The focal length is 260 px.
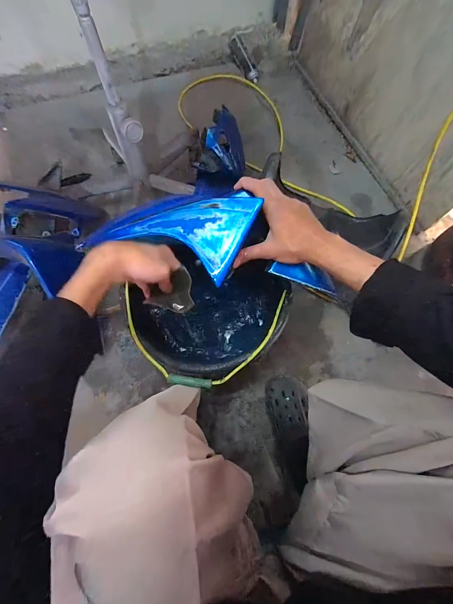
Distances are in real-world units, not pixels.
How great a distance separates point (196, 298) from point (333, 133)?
92.0 centimetres

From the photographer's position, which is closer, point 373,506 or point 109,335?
point 373,506

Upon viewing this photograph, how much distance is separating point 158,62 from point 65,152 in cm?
68.7

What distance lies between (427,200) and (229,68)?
1.013 m

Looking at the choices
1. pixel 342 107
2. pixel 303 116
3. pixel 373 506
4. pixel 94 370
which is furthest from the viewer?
pixel 303 116

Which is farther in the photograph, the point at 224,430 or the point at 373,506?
the point at 224,430

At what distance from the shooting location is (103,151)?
41.20 inches

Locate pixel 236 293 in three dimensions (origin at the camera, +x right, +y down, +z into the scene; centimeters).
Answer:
(2.5, -1.9, 63.1)

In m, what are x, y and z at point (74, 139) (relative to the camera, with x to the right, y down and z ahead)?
(-0.556, -0.595, 0.954)

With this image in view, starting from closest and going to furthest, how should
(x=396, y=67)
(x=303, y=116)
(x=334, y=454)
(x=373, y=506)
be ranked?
(x=373, y=506), (x=334, y=454), (x=396, y=67), (x=303, y=116)

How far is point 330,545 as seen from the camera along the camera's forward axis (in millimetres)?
320

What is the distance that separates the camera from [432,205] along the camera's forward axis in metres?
0.781

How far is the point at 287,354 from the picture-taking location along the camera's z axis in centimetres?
72.3

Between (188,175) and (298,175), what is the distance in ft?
1.396

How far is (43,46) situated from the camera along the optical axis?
42.68 inches

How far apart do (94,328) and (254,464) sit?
1.729 feet

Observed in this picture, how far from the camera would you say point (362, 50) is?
87.4 cm

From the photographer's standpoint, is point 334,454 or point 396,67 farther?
point 396,67

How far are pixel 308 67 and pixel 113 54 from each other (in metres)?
0.854

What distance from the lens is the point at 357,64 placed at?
2.964 ft

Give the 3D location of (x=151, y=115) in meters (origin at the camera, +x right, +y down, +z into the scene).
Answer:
(-0.381, -0.950, 1.329)

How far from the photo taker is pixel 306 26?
3.483 ft

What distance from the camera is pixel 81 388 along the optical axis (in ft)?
2.153
